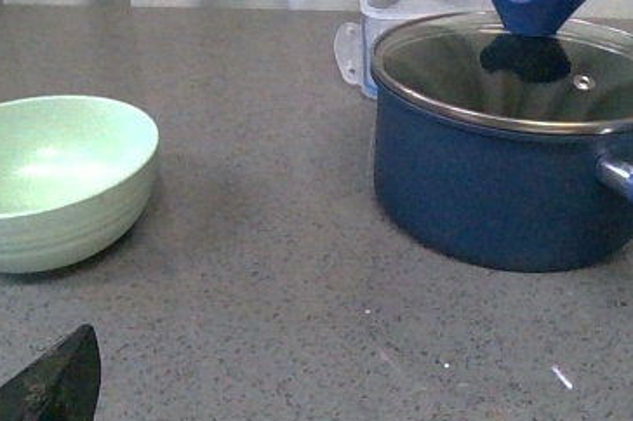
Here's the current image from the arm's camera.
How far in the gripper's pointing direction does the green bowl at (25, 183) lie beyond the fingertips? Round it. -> approximately 29 cm
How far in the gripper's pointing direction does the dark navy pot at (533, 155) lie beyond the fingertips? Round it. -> approximately 21 cm
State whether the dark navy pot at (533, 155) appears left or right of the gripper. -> right
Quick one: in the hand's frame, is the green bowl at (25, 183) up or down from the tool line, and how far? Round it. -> down 14 cm
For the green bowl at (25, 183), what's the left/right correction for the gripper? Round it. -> left 19 cm
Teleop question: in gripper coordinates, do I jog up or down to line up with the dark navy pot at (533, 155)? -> down
